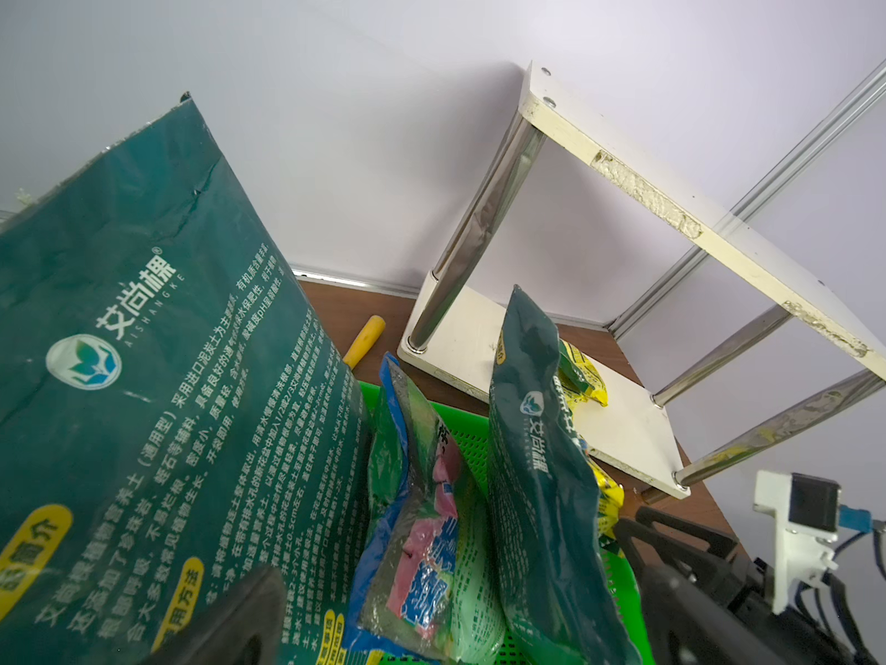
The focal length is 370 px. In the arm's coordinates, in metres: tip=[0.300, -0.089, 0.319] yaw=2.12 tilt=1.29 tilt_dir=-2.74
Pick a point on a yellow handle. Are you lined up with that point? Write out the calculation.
Yellow handle: at (364, 338)
Where the gripper would land, going straight down: (340, 650)
Error right in the image ≈ -0.005 m, ignoring height (the point only appears right of the landing spot because of the viewpoint)
Error up in the image ≈ 0.333 m
Image right, in the arm's axes = (cos(yaw), sin(yaw)) = (cos(2.12), sin(2.12)) = (-0.522, 0.853)
Image up, in the arm's axes = (-sin(yaw), cos(yaw)) = (-0.853, -0.522)
Move = error right × image right + error up × image up = -0.005 × (-0.522, 0.853) + 0.333 × (-0.853, -0.522) = (-0.281, -0.178) m
New position = tip + move = (0.300, -0.089) + (-0.281, -0.178) = (0.019, -0.267) m
Distance to move = √((-0.281)² + (-0.178)²) = 0.333 m
Lined up (within 0.02 m)? 0.333 ≥ 0.02, so no
